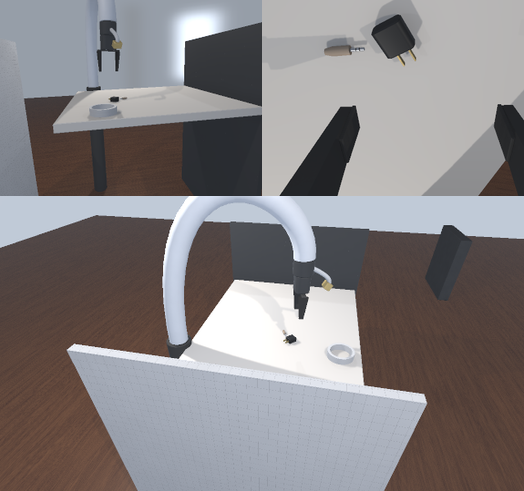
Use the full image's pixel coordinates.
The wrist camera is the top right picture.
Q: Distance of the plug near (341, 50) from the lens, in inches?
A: about 9.4 inches
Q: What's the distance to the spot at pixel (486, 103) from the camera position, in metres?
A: about 0.279 metres
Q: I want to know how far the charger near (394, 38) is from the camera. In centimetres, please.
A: about 21.5 centimetres
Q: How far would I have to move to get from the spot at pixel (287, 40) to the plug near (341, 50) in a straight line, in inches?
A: about 2.1 inches
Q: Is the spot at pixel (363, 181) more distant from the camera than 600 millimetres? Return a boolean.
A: false
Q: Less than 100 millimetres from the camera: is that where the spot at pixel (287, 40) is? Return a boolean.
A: false
